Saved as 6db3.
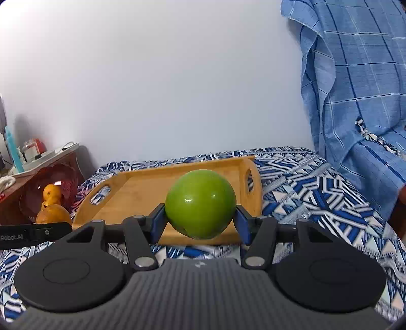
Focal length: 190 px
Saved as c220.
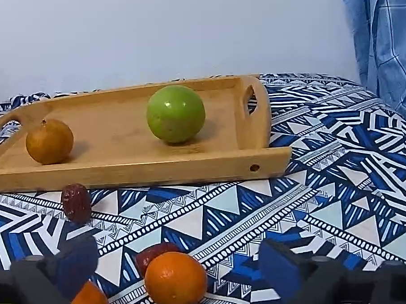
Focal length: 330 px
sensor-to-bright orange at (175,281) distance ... 174 millimeters.
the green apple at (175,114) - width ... 58 millimeters.
